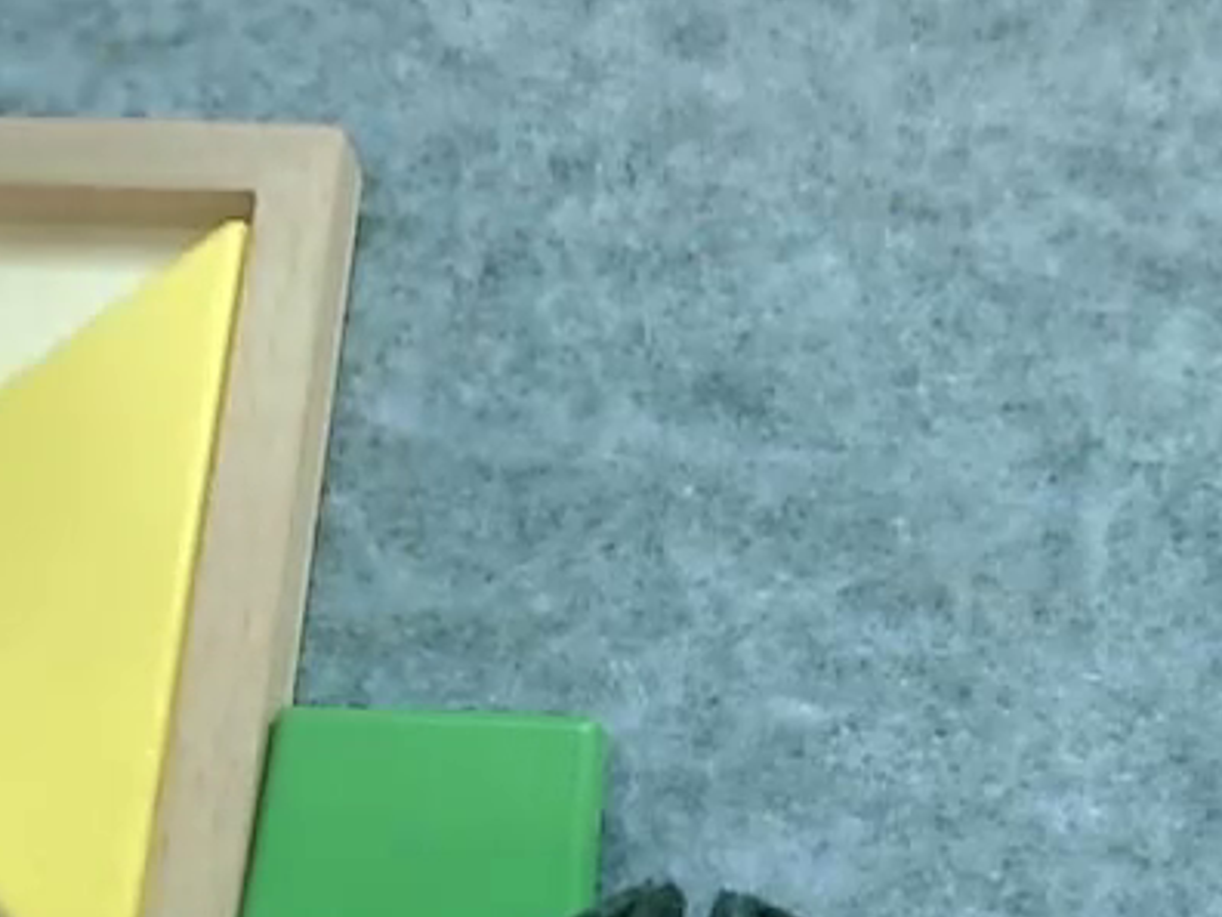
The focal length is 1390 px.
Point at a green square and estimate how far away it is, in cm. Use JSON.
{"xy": [415, 872], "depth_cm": 14.4}
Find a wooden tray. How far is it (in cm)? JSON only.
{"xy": [307, 384], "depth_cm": 16.5}
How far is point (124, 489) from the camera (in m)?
0.157
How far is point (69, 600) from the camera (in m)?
0.152
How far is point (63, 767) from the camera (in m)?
0.147
